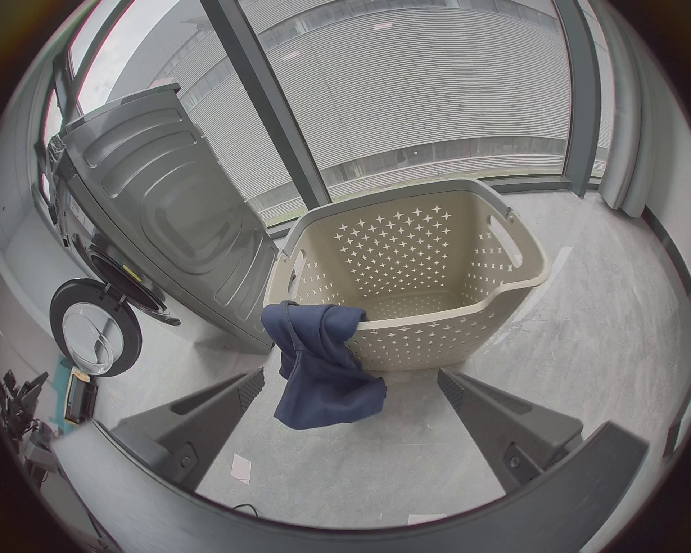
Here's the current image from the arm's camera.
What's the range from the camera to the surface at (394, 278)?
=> 51.8 centimetres
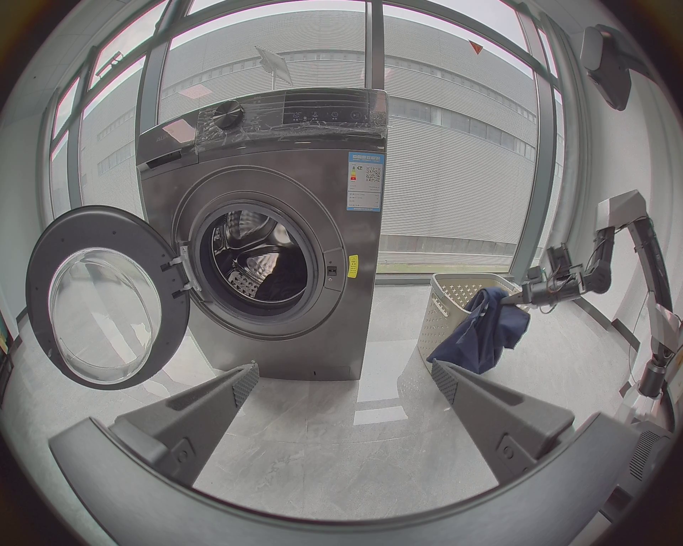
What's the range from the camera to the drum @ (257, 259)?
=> 71.1 centimetres
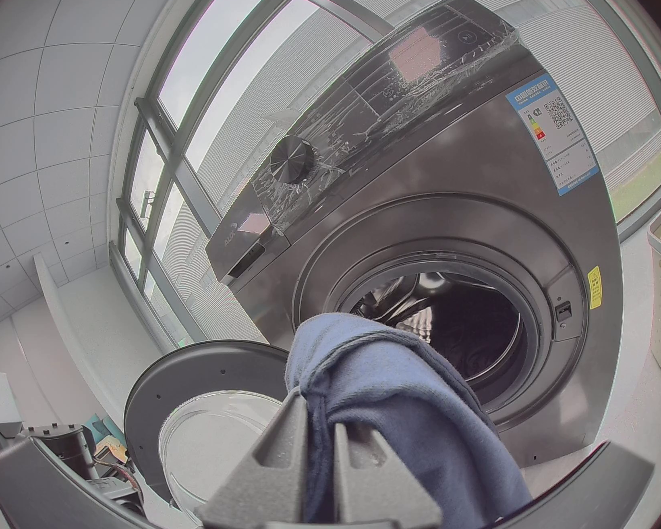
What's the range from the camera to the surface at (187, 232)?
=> 161.8 centimetres
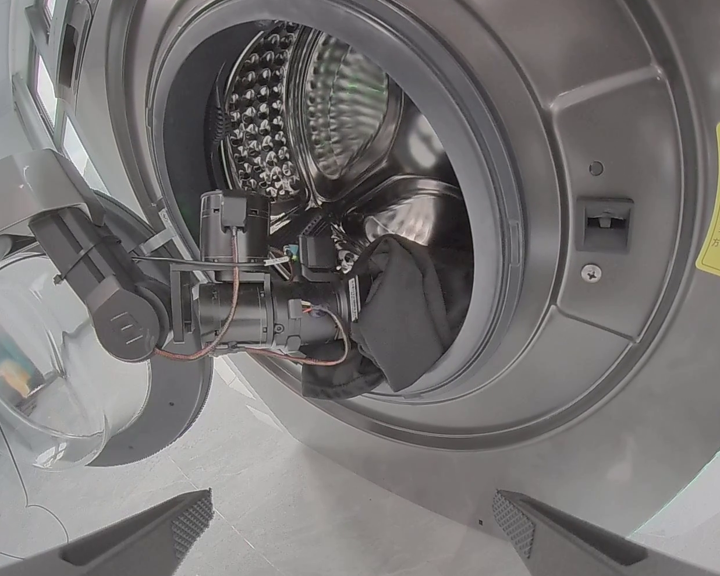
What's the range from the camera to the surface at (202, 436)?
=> 70.6 centimetres
